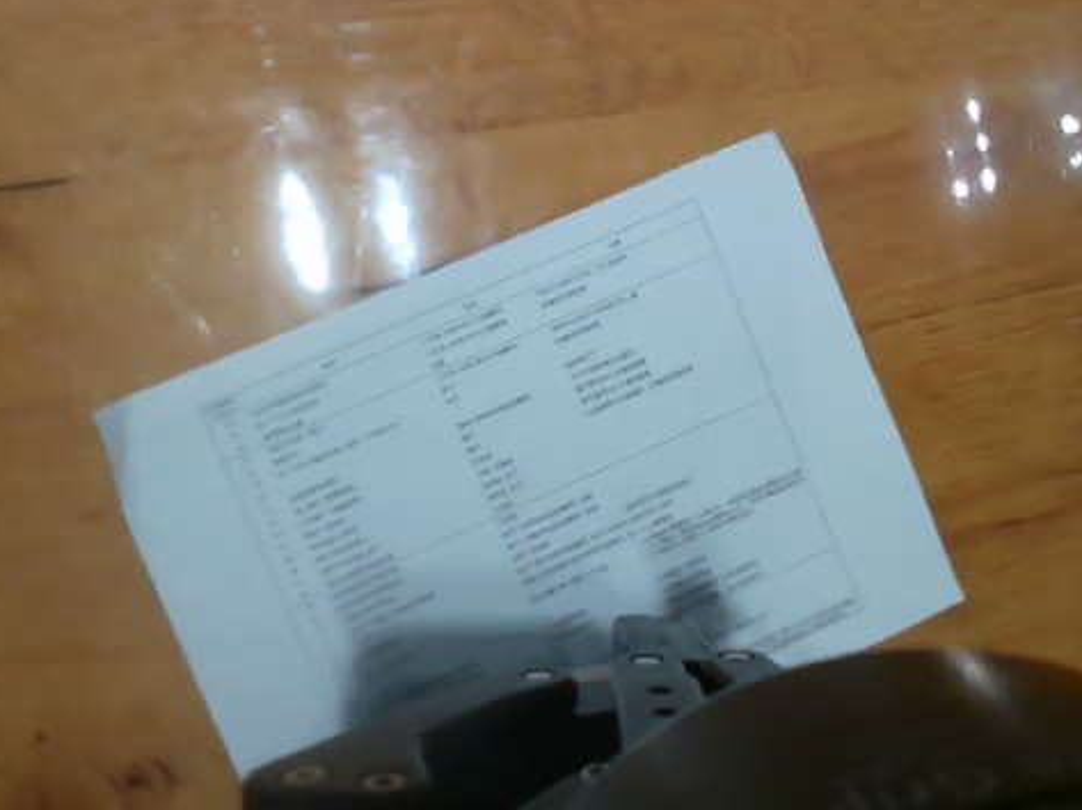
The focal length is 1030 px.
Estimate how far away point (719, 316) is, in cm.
42.5
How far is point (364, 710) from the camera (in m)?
0.41
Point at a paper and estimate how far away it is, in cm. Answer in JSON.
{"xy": [570, 440], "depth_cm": 41.9}
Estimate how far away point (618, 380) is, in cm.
42.0
